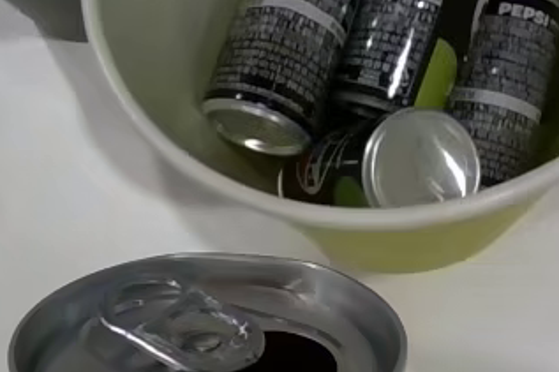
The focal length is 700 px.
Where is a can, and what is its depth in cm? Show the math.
Pixel: (279, 59)
Opposite edges: (240, 5), (342, 44)
Size in pixels = sqrt((342 - 240)**2 + (44 - 5)**2) = 109 px
True size ~ 4.7 cm
Distance from the camera = focal length * true size / size in pixels = 700 * 4.7 / 109 = 30.2 cm
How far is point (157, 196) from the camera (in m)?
0.47
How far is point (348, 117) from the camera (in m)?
0.29
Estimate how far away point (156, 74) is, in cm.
27.7
